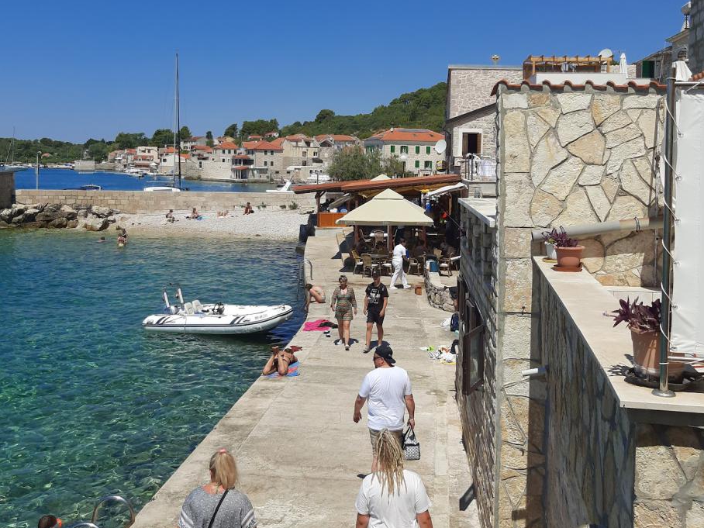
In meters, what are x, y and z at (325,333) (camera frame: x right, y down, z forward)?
(-0.58, 1.50, 15.87)

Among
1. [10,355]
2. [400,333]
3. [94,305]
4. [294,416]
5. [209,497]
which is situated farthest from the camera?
[94,305]

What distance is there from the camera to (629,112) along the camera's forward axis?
6018 mm

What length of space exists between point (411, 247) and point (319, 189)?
8.98 metres

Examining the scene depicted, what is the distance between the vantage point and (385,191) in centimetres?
2507

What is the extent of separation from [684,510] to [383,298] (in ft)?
35.1

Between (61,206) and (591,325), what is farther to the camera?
(61,206)

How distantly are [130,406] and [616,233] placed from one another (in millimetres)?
11174

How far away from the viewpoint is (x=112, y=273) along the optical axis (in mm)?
33529

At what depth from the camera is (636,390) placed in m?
2.94

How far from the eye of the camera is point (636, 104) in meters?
6.00

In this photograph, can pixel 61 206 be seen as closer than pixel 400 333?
No

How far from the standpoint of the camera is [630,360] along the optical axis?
330 centimetres

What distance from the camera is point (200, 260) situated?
3725 cm

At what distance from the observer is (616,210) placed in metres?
6.11

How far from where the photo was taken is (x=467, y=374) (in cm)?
811

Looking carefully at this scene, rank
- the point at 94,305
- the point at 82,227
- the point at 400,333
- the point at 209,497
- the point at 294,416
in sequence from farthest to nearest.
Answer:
the point at 82,227, the point at 94,305, the point at 400,333, the point at 294,416, the point at 209,497

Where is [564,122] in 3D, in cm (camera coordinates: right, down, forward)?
(174, -116, 602)

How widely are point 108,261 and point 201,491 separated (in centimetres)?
3431

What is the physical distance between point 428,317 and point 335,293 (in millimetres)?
2720

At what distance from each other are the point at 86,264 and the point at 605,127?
1355 inches

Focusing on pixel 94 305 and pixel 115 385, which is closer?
pixel 115 385

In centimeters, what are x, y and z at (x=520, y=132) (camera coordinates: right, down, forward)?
(139, -108, 605)
